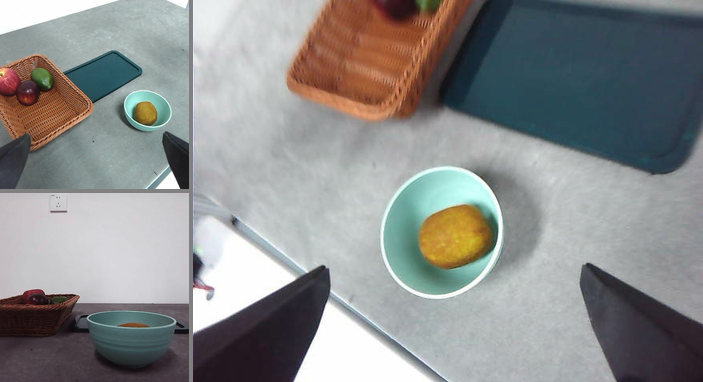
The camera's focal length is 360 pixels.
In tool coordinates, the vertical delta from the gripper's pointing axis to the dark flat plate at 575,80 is 43 mm up.
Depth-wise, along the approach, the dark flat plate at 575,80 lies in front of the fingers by 279 mm.
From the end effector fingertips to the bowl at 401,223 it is 238 mm.
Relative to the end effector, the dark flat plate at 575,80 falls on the right.
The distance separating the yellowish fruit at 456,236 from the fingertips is 202 mm.
